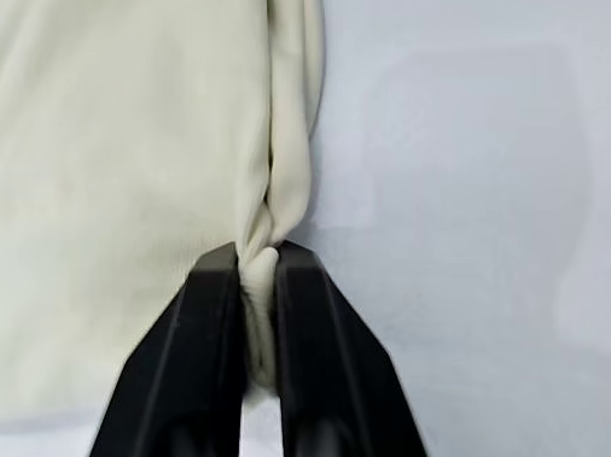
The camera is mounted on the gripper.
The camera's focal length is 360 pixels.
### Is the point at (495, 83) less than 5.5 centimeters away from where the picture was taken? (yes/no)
No.

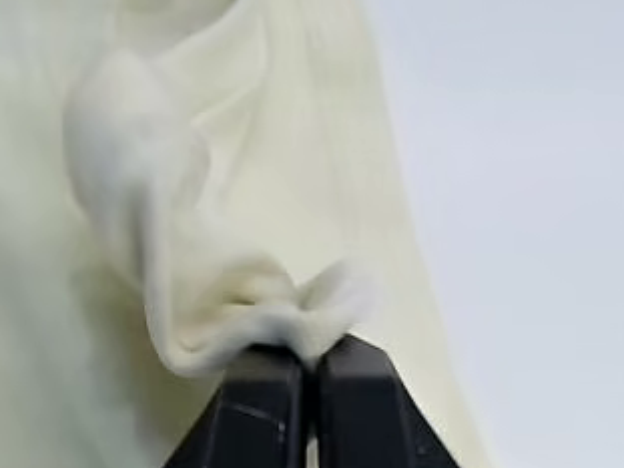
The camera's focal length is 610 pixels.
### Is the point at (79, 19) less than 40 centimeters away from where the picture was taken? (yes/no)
Yes.

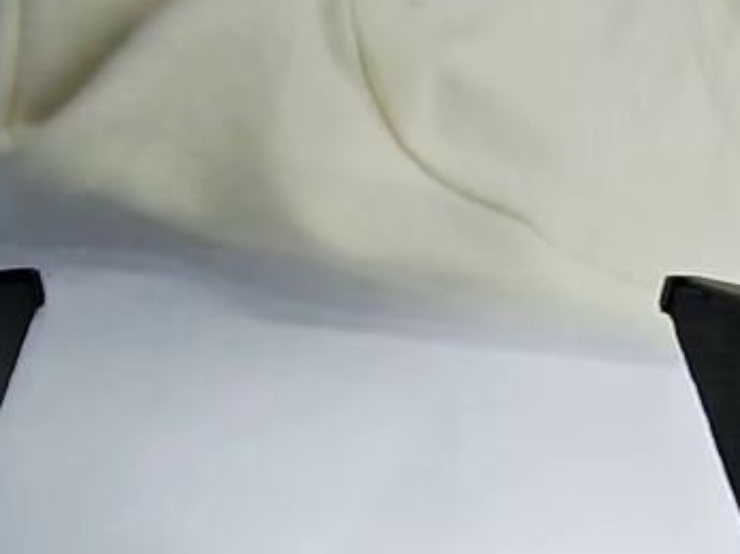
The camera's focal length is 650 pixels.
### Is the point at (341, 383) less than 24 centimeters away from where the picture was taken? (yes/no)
Yes.

